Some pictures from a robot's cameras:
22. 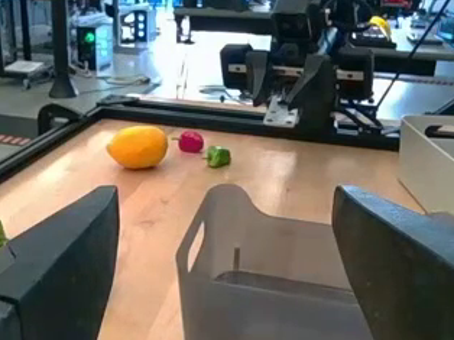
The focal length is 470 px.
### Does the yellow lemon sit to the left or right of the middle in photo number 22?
Left.

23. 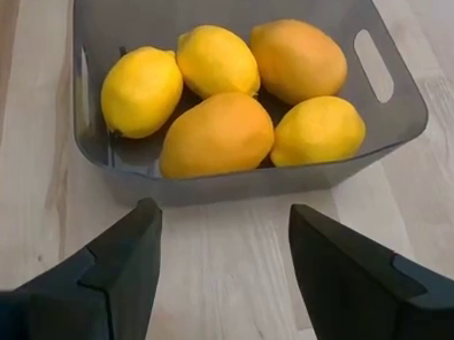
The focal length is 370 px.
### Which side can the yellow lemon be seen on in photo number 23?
Left.

